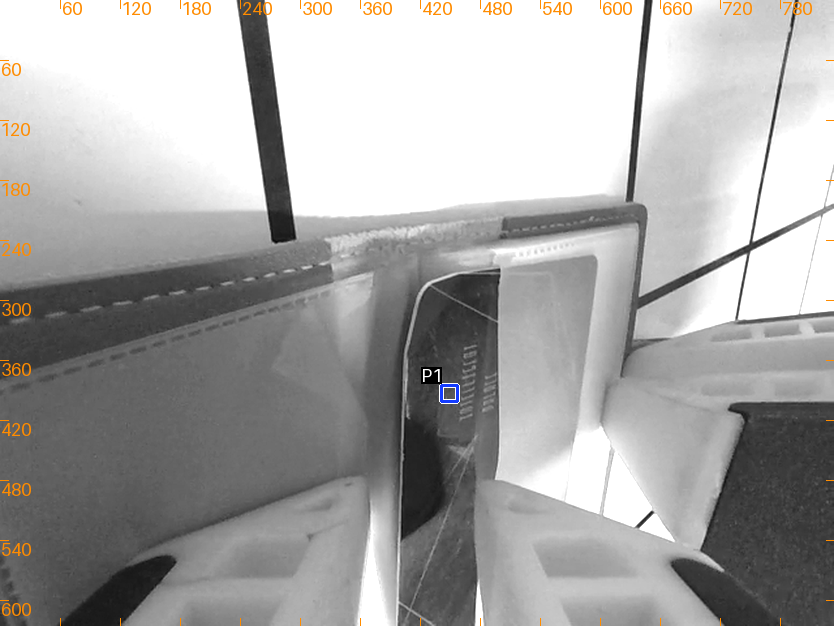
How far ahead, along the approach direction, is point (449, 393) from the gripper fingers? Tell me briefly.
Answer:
Roughly 7 mm.
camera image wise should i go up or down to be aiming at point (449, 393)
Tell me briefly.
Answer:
That's a move up.
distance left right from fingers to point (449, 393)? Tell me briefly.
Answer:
Something like 5 mm to the right.
